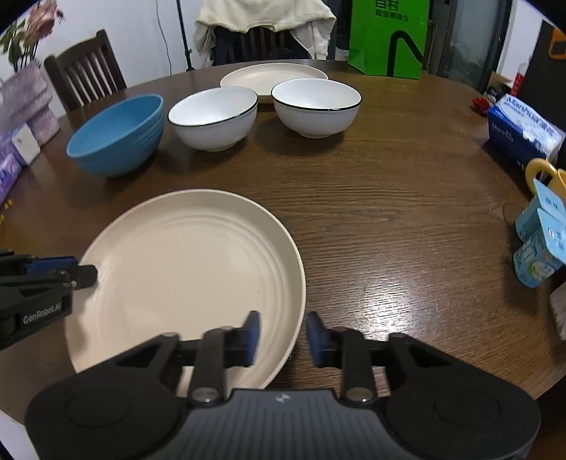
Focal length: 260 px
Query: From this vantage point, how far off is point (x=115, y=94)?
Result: About 0.536 meters.
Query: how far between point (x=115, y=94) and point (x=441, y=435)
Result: They're about 0.878 meters apart.
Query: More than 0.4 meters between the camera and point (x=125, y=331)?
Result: No.
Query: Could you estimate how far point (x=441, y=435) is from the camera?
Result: Roughly 0.037 meters.
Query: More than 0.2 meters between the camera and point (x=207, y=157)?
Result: Yes.
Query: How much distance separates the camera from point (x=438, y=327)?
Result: Roughly 0.191 meters.
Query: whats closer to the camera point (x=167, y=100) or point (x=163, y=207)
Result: The closer one is point (x=163, y=207).
